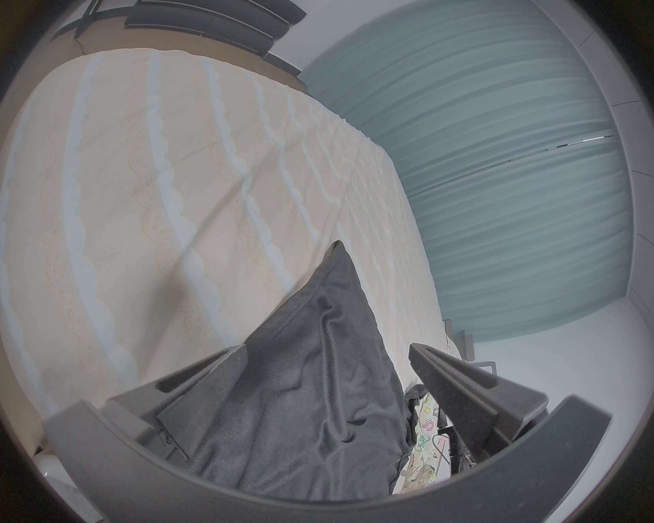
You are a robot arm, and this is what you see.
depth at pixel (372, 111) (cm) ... 120.0
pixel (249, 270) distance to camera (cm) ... 14.9
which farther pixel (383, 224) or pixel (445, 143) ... pixel (445, 143)
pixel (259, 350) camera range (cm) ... 13.3
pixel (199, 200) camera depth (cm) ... 12.4
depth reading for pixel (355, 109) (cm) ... 125.3
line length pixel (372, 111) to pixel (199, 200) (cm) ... 170.6
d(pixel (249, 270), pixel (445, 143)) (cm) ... 161.3
